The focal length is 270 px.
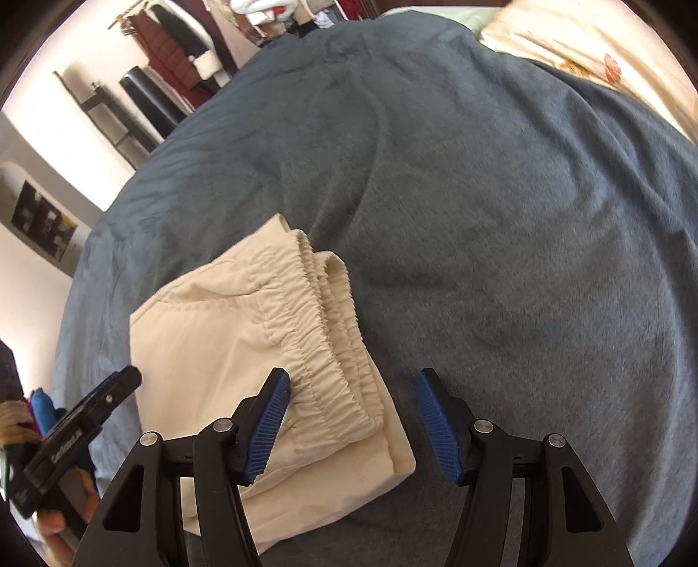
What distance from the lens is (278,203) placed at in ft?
0.728

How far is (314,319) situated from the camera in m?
0.122

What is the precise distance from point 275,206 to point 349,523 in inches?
9.41

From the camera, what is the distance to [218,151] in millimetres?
368

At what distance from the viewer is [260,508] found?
10.3cm

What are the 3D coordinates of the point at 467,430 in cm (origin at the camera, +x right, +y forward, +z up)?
(3.6, 7.1, -4.0)

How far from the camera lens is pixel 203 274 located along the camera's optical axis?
163 millimetres

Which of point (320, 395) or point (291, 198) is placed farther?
point (291, 198)

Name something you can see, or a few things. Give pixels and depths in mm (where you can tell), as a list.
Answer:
- pants (227,349): 144 mm
- blue garment (42,406)
- dark rack (114,118)

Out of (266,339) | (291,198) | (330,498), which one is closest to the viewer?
(330,498)

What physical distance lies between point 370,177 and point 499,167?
0.095 m

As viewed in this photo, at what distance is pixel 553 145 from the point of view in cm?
13.9

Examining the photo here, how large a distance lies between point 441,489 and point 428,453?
19mm

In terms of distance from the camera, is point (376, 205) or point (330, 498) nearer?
point (330, 498)

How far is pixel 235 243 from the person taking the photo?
0.224m

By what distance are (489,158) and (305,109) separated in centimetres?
26.7

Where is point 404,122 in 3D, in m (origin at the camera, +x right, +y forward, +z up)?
(0.046, 0.199, 0.158)

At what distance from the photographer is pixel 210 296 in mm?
159
